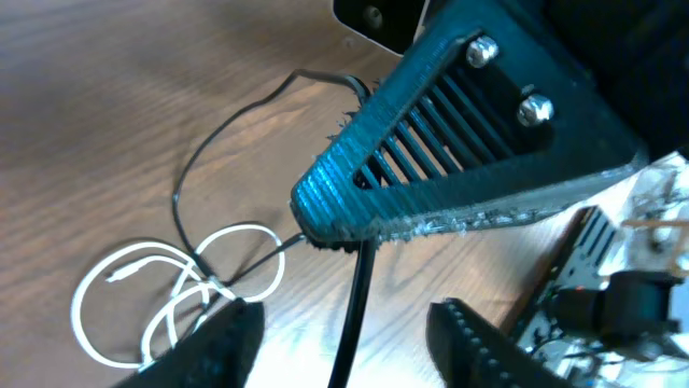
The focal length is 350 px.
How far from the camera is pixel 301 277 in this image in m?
0.373

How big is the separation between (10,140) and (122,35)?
0.467 feet

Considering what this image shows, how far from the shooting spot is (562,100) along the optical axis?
0.084 m

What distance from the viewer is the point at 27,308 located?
28.1 centimetres

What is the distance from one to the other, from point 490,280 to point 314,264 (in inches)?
9.72

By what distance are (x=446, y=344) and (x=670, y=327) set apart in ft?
1.231

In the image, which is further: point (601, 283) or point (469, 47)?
point (601, 283)

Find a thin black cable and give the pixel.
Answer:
(209, 139)

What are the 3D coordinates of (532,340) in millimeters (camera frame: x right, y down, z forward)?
(236, 185, 441)

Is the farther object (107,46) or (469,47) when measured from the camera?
(107,46)

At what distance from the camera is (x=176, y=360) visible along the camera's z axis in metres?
0.061

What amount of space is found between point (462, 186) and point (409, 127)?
0.086ft

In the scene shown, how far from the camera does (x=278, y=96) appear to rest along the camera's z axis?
40.7 centimetres

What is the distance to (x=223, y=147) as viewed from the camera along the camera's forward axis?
36.9 centimetres

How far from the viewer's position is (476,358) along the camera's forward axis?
7.1 cm

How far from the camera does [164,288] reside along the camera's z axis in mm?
321

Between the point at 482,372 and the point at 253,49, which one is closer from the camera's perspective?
the point at 482,372

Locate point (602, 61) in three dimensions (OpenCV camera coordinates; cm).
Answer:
(6.2, -3.2, 8.4)
